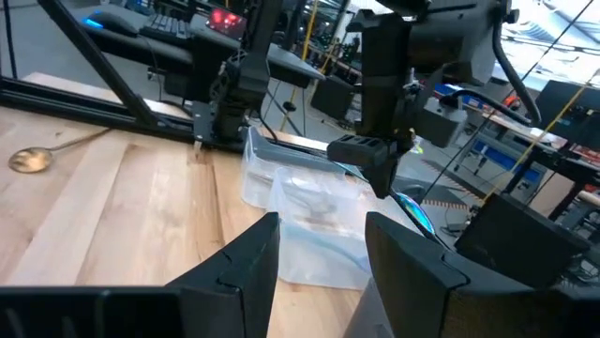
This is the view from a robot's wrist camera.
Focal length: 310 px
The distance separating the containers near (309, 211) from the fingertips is 15 inches.
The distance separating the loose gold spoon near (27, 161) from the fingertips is 17 inches.
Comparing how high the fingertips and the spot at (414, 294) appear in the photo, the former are higher.
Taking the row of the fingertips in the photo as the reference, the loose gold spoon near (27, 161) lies above it.
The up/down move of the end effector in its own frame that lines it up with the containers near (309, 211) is 7 inches down.
